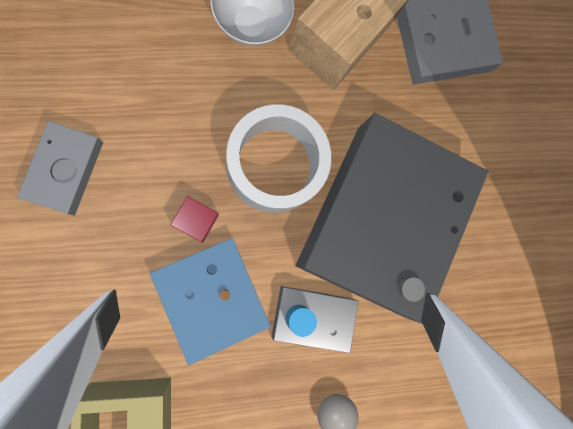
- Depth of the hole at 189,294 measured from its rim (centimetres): 0.4
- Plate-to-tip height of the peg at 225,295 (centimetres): 0.7
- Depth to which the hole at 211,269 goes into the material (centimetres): 1.4
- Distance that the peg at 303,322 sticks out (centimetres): 2.6
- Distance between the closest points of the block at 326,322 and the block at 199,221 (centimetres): 9.0
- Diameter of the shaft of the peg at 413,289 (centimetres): 2.2
